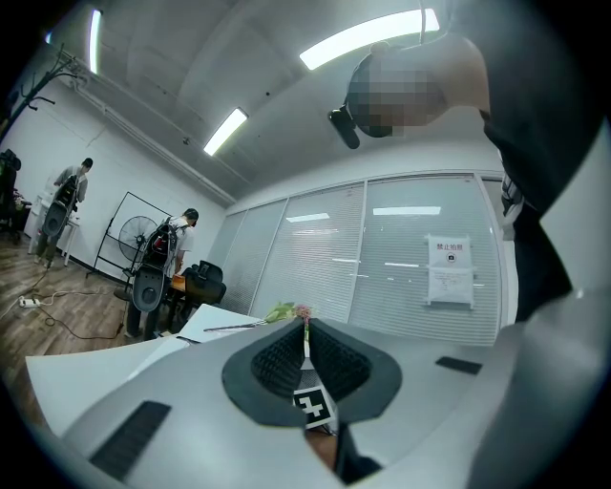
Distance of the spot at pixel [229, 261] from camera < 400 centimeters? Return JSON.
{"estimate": true}

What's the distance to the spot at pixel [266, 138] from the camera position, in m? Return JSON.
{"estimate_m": 2.645}

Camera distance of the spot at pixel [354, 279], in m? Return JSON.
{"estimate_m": 1.188}

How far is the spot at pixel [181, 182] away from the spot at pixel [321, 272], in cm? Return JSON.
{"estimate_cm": 407.5}

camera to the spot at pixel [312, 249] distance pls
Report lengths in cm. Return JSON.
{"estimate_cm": 157.0}

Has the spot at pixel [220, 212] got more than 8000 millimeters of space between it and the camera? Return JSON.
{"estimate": false}

